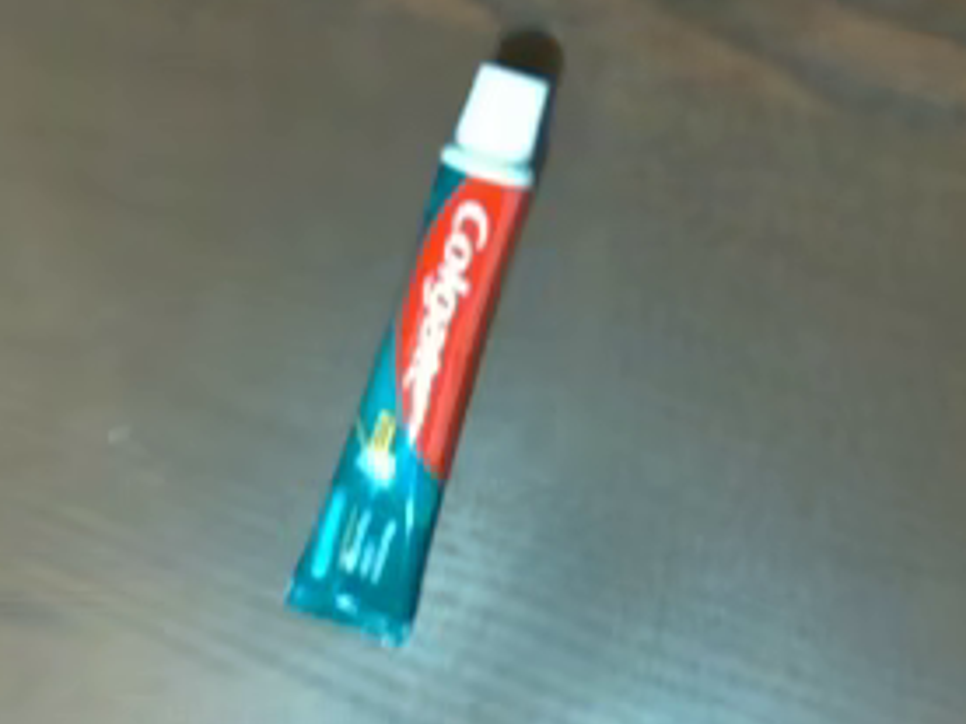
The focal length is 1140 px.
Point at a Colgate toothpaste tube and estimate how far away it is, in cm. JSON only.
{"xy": [362, 564], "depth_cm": 28.8}
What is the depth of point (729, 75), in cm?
25.4
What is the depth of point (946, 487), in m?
0.264
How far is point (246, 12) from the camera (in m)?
0.275
